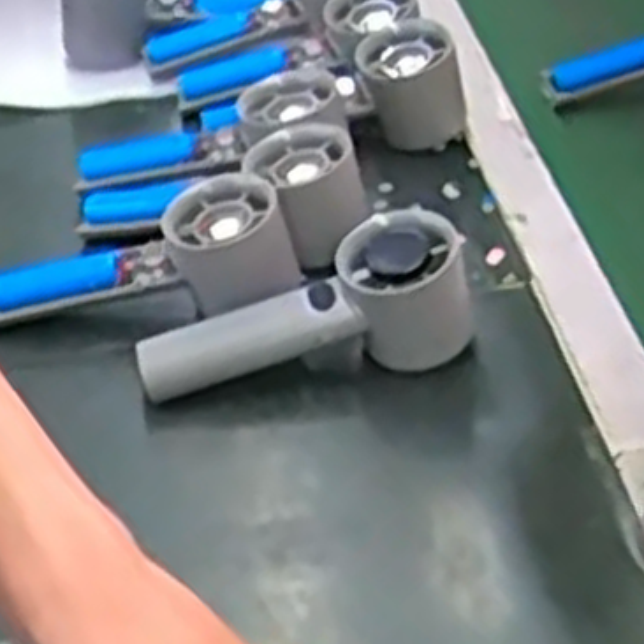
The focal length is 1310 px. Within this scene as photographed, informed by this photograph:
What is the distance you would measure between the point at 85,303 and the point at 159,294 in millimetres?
42

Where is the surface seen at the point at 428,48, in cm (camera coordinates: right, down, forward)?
(6.2, -15.9, 75.7)

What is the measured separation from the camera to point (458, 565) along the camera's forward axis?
21.50 inches

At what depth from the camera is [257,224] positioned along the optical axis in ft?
2.084

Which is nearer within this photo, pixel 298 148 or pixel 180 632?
pixel 180 632

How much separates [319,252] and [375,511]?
15.8 centimetres

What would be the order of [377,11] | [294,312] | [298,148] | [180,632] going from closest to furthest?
[180,632]
[294,312]
[298,148]
[377,11]

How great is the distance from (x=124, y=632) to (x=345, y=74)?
0.524 m

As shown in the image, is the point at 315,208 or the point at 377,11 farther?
the point at 377,11

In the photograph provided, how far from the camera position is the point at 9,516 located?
298 mm

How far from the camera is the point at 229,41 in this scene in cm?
84.2

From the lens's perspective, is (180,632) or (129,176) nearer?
(180,632)

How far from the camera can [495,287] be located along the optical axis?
68.0cm

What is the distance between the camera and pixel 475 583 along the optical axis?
21.21 inches

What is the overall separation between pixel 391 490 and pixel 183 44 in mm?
388

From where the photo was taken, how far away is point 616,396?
24.13 inches

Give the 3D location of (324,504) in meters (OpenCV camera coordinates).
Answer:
(0.001, 0.080, 0.576)

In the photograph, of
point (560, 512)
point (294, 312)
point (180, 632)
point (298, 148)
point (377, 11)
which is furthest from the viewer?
point (377, 11)

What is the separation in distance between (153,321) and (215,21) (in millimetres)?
269

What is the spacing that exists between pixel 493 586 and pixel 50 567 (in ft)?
0.930

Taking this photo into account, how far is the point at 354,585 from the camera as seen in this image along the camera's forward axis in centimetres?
54.5

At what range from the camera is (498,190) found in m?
0.741

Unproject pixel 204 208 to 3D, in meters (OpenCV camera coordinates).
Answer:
(-0.058, -0.057, 0.656)
